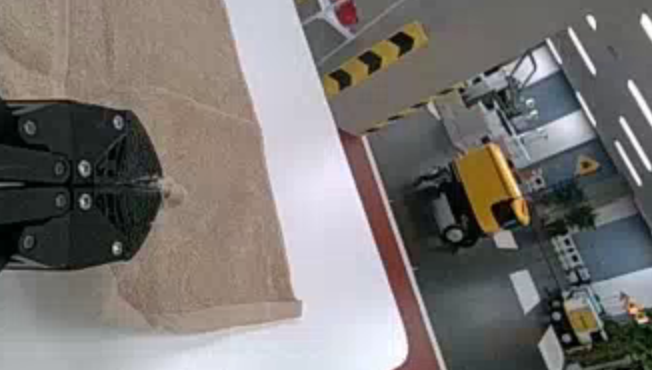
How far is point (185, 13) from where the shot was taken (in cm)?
43.8

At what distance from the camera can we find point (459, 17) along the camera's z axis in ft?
6.983

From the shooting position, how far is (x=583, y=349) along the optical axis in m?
7.320

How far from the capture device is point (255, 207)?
1.330 ft

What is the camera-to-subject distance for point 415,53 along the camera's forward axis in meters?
2.336

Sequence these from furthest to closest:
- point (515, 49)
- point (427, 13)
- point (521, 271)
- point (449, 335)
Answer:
point (521, 271) > point (449, 335) > point (515, 49) > point (427, 13)

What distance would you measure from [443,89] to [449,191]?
1568mm

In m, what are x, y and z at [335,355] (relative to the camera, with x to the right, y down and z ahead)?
(0.008, 0.166, 0.426)

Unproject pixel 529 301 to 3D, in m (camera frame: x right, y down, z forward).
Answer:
(2.999, 1.719, 6.561)

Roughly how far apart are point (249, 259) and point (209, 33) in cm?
25.1

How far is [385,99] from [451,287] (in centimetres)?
182.1

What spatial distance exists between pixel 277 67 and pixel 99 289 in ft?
1.318

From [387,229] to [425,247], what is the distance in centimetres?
69.1

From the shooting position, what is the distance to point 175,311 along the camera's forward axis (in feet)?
0.972

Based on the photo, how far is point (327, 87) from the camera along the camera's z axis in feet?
8.015

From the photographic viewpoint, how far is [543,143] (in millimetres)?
12376

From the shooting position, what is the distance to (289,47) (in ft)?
2.128

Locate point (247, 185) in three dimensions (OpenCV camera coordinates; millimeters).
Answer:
(-76, 0, 410)

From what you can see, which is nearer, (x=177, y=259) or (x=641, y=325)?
(x=177, y=259)

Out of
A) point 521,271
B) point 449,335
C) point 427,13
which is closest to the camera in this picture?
point 427,13

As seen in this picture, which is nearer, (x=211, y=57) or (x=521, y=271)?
(x=211, y=57)

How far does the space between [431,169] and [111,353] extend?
4.732 m
